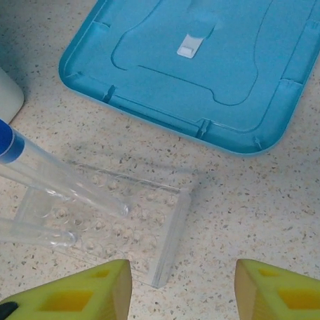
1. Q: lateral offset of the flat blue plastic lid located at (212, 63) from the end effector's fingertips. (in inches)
Compared with the fingertips, the flat blue plastic lid located at (212, 63) sits off to the side by 1.3 in right.
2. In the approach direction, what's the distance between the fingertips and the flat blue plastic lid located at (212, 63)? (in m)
The forward distance from the fingertips along the gripper's pointing direction to the flat blue plastic lid located at (212, 63) is 0.231 m.
